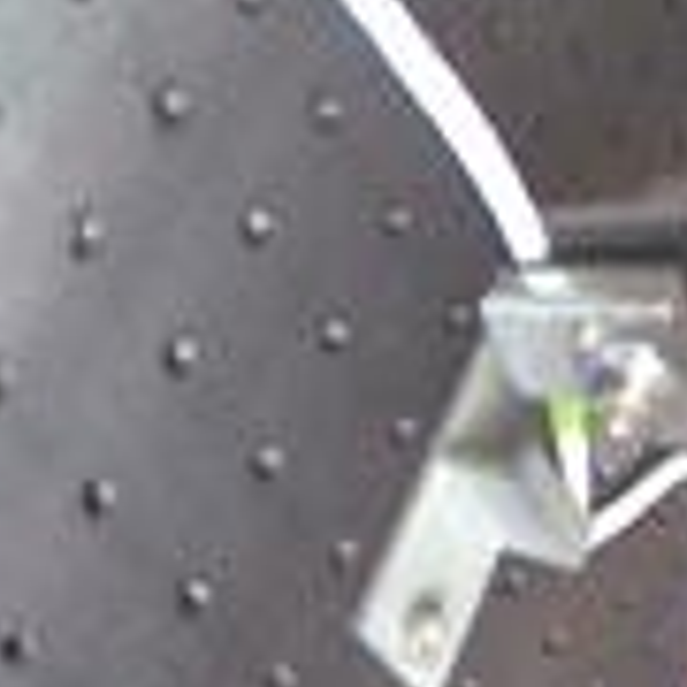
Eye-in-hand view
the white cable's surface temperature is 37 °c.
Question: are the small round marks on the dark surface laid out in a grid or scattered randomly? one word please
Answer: grid

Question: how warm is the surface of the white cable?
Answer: the white cable's surface is at 37 °c.

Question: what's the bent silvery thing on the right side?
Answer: it's a metal bracket.

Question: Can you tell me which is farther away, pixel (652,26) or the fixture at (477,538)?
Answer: pixel (652,26)

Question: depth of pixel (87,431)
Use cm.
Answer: 13.6

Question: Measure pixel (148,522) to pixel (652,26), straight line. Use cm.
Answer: 18.7

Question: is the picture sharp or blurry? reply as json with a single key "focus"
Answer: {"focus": "blurry"}

